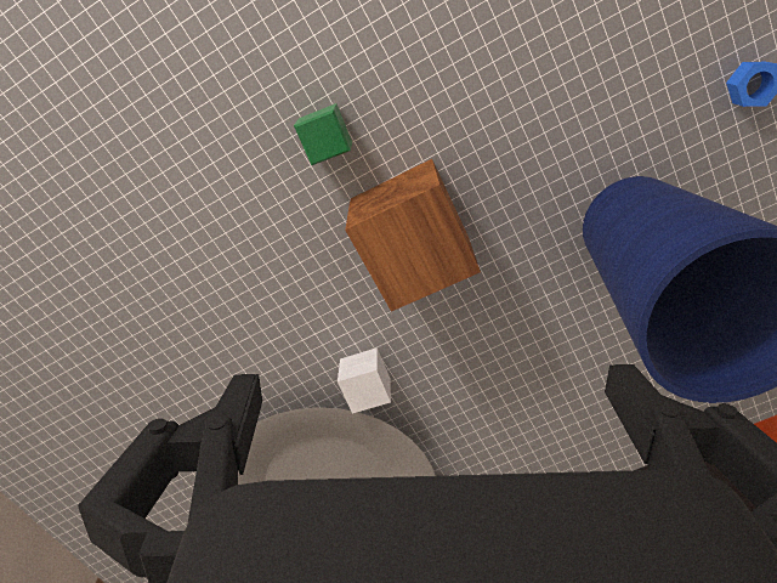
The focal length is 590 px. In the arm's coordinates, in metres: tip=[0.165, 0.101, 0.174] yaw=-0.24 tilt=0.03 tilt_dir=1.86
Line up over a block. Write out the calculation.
Block: pixel (410, 236)
Spot straight below the gripper: (416, 246)
Offset right in the image ≈ -0.002 m
Offset up in the image ≈ 0.006 m
Image right, in the arm's axes = (cos(yaw), sin(yaw)) = (cos(-0.24), sin(-0.24)) = (0.971, -0.238)
Image up, in the arm's axes = (-sin(yaw), cos(yaw)) = (0.238, 0.971)
Move = offset right × image right + offset up × image up = -0.002 × (0.971, -0.238) + 0.006 × (0.238, 0.971) = (-0.001, 0.006) m
Target = tip + move = (0.165, 0.101) + (-0.001, 0.006) = (0.164, 0.107) m
Length of the move = √((-0.001)² + 0.006²) = 0.006 m
Lined up already (within 0.02 m)? 0.006 < 0.02, so yes
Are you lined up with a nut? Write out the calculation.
Nut: pixel (744, 77)
Spot straight below the gripper: (416, 246)
Offset right in the image ≈ 0.155 m
Offset up in the image ≈ 0.068 m
Image right, in the arm's axes = (cos(yaw), sin(yaw)) = (cos(-0.24), sin(-0.24)) = (0.971, -0.238)
Image up, in the arm's axes = (-sin(yaw), cos(yaw)) = (0.238, 0.971)
Move = offset right × image right + offset up × image up = 0.155 × (0.971, -0.238) + 0.068 × (0.238, 0.971) = (0.167, 0.029) m
Target = tip + move = (0.165, 0.101) + (0.167, 0.029) = (0.332, 0.130) m
Length of the move = √(0.167² + 0.029²) = 0.169 m
Lined up (within 0.02 m)? 0.169 ≥ 0.02, so no
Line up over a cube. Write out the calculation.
Cube: pixel (323, 134)
Spot straight below the gripper: (416, 246)
Offset right in the image ≈ -0.042 m
Offset up in the image ≈ 0.047 m
Image right, in the arm's axes = (cos(yaw), sin(yaw)) = (cos(-0.24), sin(-0.24)) = (0.971, -0.238)
Image up, in the arm's axes = (-sin(yaw), cos(yaw)) = (0.238, 0.971)
Move = offset right × image right + offset up × image up = -0.042 × (0.971, -0.238) + 0.047 × (0.238, 0.971) = (-0.030, 0.056) m
Target = tip + move = (0.165, 0.101) + (-0.030, 0.056) = (0.135, 0.157) m
Length of the move = √((-0.030)² + 0.056²) = 0.064 m
Lined up already (within 0.02 m)? 0.064 ≥ 0.02, so no
